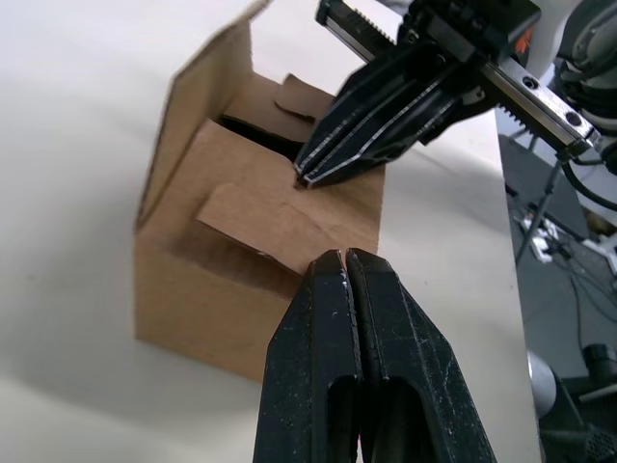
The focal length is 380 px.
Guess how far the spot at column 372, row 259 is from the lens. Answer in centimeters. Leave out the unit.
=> 8.6
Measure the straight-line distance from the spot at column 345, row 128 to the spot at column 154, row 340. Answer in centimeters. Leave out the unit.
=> 10.1
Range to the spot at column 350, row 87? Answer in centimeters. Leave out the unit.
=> 13.1
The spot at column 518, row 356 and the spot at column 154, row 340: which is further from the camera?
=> spot at column 518, row 356
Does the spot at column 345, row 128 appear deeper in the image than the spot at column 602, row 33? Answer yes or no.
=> No.
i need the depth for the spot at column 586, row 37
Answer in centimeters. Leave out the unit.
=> 20.9
